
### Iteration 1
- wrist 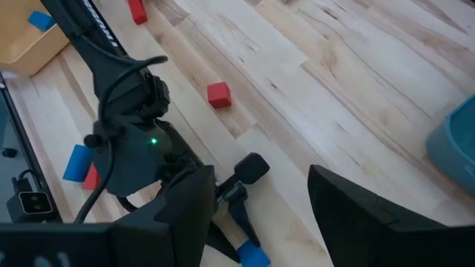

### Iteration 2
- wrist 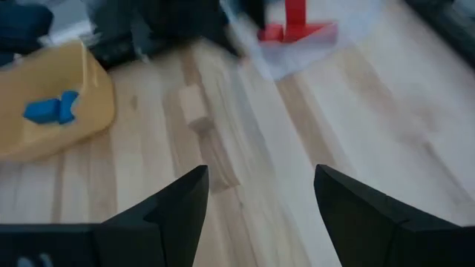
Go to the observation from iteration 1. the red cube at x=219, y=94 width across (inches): 1.4
